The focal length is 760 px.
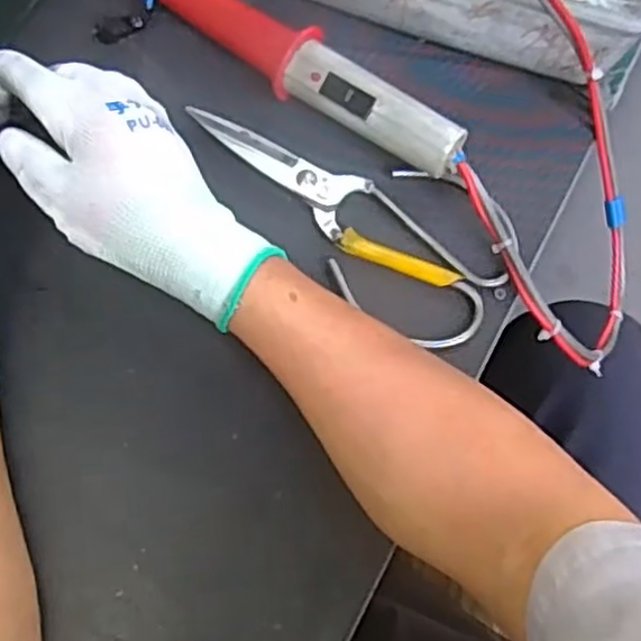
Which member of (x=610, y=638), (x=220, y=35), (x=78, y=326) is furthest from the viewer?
(x=220, y=35)

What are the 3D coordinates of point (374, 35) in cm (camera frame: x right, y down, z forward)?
(3.3, -17.8, 48.8)

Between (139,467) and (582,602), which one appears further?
(139,467)

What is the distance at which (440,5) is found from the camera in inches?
17.57

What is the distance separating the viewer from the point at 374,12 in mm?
469

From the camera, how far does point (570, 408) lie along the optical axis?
0.56 m

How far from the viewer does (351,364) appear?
1.179ft

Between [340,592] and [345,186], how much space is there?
22.2cm

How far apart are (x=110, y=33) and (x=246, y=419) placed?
249 millimetres

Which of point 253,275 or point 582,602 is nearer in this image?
point 582,602

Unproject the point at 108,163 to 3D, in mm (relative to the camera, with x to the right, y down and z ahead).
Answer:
(-102, -75, 360)

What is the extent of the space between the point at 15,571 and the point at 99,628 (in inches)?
2.04

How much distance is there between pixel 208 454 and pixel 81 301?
11.0 cm

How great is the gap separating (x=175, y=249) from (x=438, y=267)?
6.08 inches

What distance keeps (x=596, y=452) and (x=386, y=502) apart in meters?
0.24

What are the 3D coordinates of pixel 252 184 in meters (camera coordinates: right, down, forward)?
(-0.040, -0.078, 0.439)

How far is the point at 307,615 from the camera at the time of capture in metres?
0.38

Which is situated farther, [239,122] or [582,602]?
[239,122]

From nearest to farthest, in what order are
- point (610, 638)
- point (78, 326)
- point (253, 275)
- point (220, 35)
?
point (610, 638), point (253, 275), point (78, 326), point (220, 35)

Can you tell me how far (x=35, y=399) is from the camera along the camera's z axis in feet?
1.31

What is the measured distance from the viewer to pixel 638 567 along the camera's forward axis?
1.001 feet

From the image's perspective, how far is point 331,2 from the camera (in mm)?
468

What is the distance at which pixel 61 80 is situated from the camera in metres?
0.38
